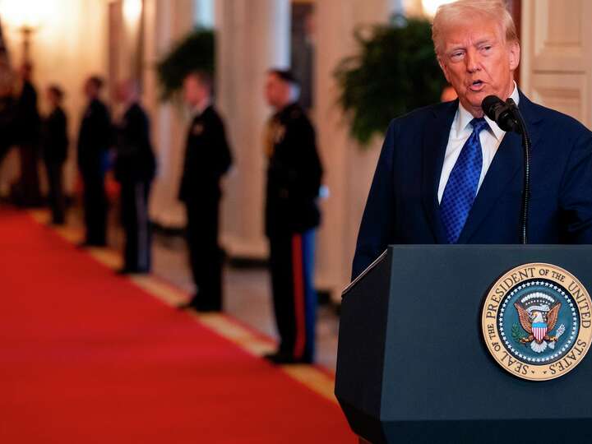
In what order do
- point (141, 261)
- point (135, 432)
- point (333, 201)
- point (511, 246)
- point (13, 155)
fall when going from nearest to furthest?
1. point (511, 246)
2. point (135, 432)
3. point (333, 201)
4. point (141, 261)
5. point (13, 155)

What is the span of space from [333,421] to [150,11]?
35.7 ft

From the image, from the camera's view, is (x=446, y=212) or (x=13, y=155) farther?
(x=13, y=155)

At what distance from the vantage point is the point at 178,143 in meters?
14.2

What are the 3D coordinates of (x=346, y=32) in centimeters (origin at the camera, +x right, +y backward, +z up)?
(38, -895, 142)

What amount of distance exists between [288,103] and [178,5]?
7.33 m

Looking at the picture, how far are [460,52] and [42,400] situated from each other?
3.92 metres

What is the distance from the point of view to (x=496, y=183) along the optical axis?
2.57 meters

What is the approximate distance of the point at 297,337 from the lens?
7.08m

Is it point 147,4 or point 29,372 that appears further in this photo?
point 147,4

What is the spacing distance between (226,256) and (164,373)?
5334mm

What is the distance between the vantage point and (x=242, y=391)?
6.22 m

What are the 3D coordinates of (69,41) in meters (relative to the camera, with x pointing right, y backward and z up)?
(-3.83, -20.42, 3.06)

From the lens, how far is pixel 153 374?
22.0 ft

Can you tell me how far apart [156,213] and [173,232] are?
75cm

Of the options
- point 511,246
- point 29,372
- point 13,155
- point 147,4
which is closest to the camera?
point 511,246

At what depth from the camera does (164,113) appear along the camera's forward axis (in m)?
15.4

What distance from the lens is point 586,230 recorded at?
254 cm

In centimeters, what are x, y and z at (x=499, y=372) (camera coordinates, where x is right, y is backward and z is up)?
(36, -214, -27)

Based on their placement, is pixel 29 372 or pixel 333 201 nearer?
pixel 29 372

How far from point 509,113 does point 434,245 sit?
1.45 ft

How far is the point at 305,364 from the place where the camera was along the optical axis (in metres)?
7.08

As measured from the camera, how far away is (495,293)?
2.12m
